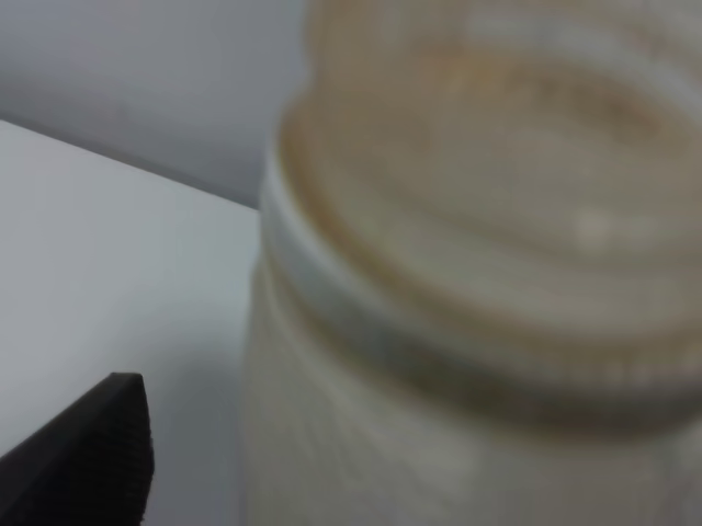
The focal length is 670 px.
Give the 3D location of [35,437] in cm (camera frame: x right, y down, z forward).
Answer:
(-4.4, 2.4, 9.4)

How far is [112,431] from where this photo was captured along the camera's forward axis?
10.2cm

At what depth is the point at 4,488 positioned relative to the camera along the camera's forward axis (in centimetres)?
8.2

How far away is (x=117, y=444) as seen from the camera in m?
0.104

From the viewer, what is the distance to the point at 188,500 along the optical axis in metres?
0.200

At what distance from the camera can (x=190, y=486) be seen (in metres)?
0.203

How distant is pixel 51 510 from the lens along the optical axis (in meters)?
0.083

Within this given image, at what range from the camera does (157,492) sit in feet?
0.656

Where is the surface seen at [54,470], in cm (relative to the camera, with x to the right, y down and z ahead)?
(-3.8, 2.6, 8.6)

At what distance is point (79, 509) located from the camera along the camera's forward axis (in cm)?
9.2

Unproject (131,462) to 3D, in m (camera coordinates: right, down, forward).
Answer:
(-0.036, 0.033, 0.110)

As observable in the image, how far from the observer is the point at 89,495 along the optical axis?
0.311 ft
